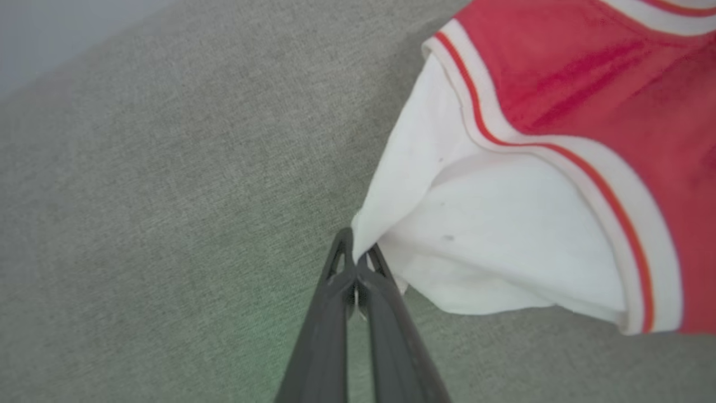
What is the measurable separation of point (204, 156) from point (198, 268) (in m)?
0.064

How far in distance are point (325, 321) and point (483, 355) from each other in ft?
0.345

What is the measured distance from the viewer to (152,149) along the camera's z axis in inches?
6.54

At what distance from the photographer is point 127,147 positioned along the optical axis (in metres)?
0.169

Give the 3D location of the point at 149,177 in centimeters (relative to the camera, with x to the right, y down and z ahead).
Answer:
(-12.3, -1.0, 16.3)

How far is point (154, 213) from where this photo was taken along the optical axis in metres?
0.158

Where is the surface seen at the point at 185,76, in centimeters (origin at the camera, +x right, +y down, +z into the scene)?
(-10.8, -7.4, 17.3)

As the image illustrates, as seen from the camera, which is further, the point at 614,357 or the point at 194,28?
the point at 194,28

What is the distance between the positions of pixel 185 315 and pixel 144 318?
2.5 centimetres

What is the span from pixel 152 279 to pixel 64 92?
0.154 m

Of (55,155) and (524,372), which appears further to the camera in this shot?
(55,155)

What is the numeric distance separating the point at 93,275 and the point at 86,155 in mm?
76

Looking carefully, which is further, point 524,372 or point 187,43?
point 187,43

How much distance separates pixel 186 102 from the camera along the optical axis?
0.557ft

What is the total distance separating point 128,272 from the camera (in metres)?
0.153

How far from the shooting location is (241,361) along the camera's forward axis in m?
0.139

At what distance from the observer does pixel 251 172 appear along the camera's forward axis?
15.7 cm

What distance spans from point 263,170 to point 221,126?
0.130 ft

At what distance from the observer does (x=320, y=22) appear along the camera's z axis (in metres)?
0.171

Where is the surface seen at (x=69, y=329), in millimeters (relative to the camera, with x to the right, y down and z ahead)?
(-167, 79, 152)

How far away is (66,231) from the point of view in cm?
16.3
